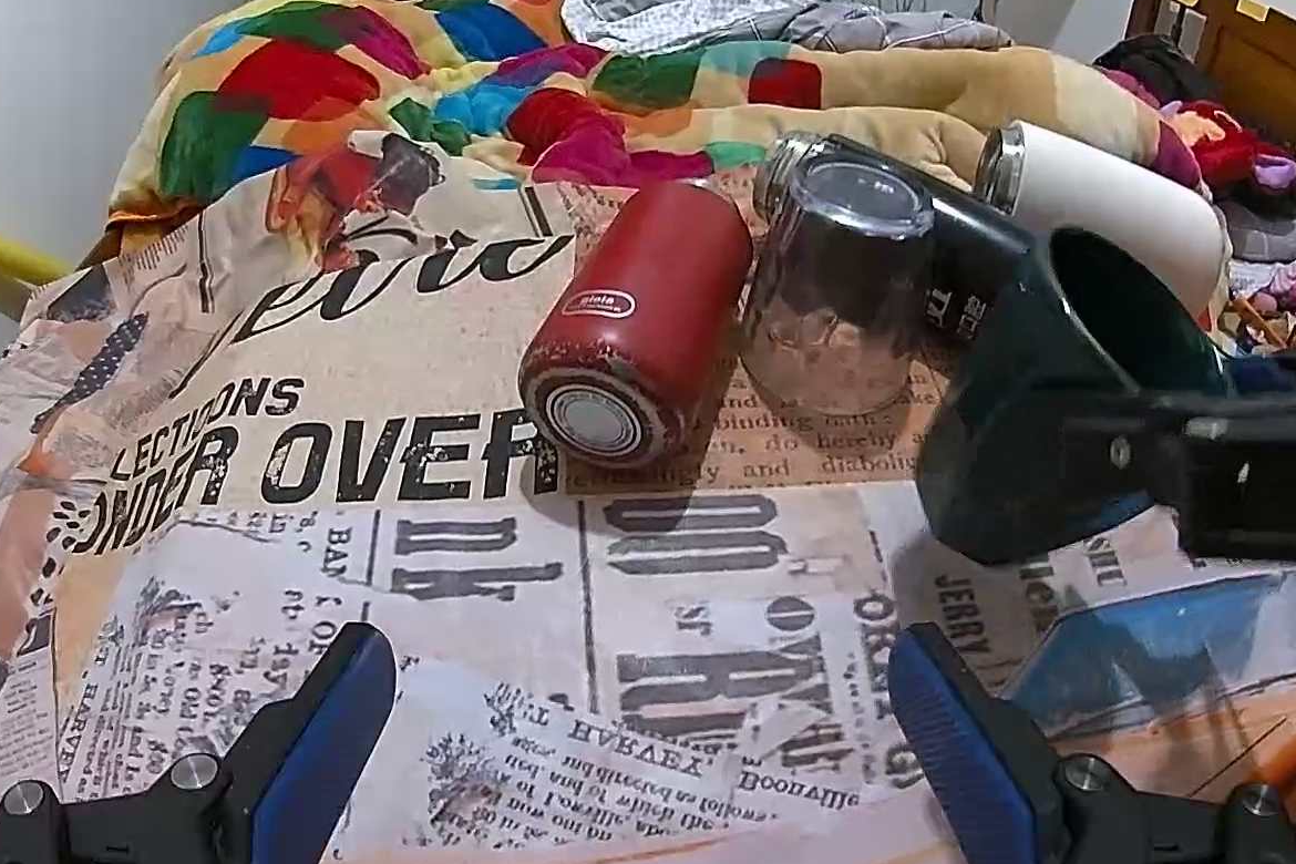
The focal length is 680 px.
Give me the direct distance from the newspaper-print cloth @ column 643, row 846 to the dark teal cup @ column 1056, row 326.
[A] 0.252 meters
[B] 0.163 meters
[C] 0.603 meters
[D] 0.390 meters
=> [B]
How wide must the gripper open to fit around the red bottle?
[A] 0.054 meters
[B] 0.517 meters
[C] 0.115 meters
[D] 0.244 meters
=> [A]
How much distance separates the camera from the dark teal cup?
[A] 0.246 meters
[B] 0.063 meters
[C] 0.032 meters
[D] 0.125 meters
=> [D]
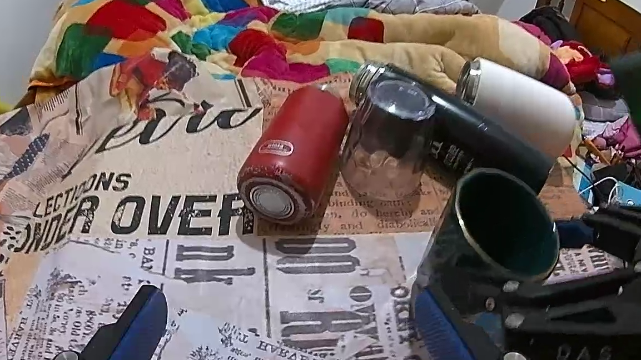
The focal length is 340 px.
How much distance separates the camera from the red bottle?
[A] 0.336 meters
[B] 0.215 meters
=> [B]
